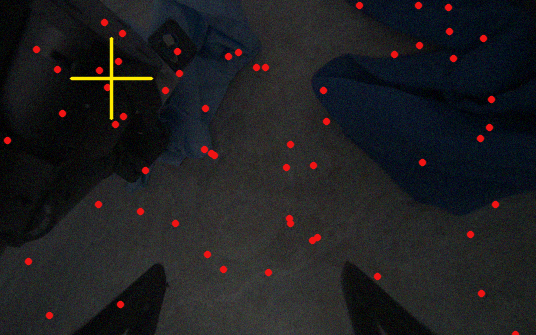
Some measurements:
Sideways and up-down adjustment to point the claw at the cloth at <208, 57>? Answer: 2.5 inches to the left / 3.8 inches up.
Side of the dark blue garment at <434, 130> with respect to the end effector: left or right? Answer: Right.
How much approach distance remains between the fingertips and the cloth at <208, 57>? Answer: 9.4 inches.
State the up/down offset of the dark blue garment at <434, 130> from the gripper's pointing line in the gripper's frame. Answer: 1.8 inches up.
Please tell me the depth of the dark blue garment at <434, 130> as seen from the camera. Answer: 5.8 inches.
